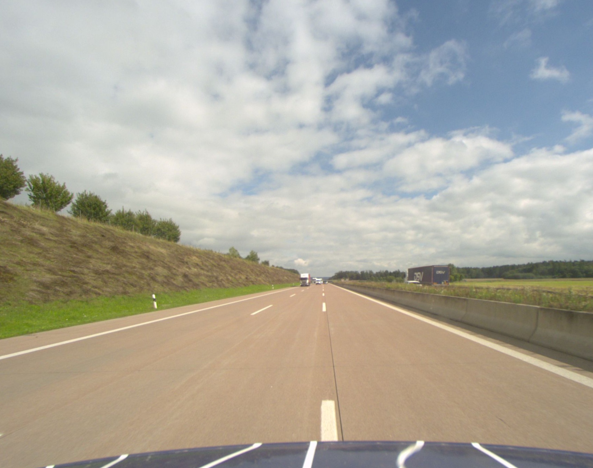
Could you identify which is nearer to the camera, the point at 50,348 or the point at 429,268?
the point at 50,348

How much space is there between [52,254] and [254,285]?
45519 mm

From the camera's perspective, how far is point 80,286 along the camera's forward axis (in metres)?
22.0

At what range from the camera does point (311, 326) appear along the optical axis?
11.0m

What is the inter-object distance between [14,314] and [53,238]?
14966 mm

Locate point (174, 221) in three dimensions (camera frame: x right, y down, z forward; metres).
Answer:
(-24.26, -2.12, 66.24)

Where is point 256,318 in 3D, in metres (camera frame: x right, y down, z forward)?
(-1.81, 3.93, 14.29)

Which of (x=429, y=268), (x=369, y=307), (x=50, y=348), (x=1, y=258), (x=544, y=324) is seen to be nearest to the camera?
(x=544, y=324)

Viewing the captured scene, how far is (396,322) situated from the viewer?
11.4 metres

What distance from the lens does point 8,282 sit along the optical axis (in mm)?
17652

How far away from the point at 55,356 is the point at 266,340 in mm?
5195

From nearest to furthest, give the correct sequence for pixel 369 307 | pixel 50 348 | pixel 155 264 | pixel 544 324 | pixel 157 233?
pixel 544 324 < pixel 50 348 < pixel 369 307 < pixel 155 264 < pixel 157 233

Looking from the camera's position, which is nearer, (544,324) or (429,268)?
(544,324)

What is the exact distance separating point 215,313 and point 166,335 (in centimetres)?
652

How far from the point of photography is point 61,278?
21560 mm

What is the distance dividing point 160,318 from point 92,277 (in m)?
12.5

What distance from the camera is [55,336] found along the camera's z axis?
11267 millimetres

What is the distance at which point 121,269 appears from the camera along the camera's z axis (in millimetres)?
29934

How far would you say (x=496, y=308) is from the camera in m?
8.20

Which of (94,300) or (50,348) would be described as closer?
(50,348)

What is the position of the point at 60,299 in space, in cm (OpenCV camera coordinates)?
(-1385, 398, 1913)

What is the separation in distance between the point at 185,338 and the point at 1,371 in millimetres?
4120

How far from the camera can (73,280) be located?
2235cm
